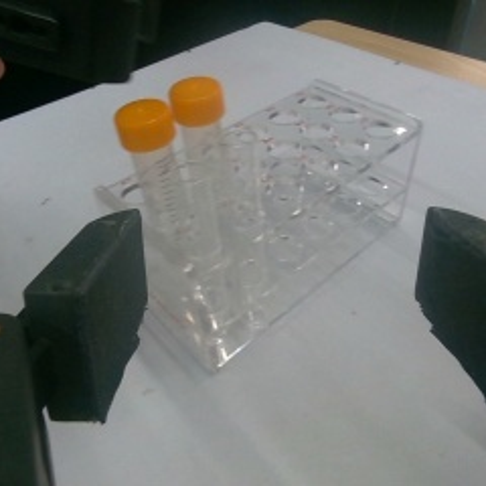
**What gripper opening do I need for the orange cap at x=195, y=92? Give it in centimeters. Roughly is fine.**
~2 cm

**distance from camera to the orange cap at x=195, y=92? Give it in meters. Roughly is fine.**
~0.16 m

